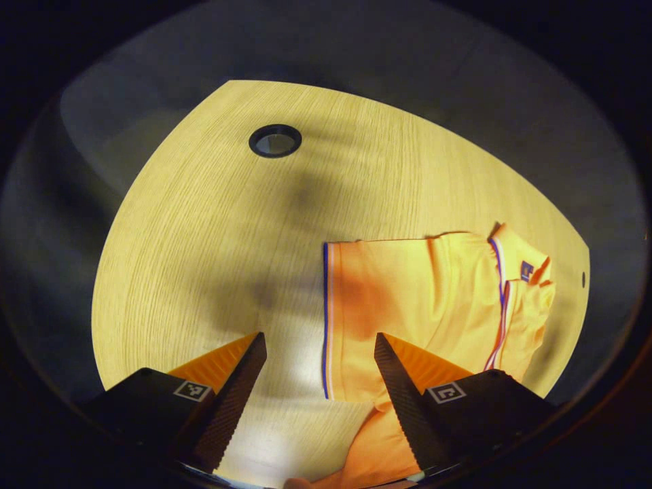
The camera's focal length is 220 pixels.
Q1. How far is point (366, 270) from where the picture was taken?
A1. 18.3 cm

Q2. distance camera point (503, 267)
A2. 19.8 cm

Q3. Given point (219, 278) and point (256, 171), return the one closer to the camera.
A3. Point (219, 278)

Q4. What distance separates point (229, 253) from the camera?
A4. 17.1 cm

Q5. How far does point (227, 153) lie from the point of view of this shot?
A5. 19.6 cm

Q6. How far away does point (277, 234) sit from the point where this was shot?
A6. 18.1 cm

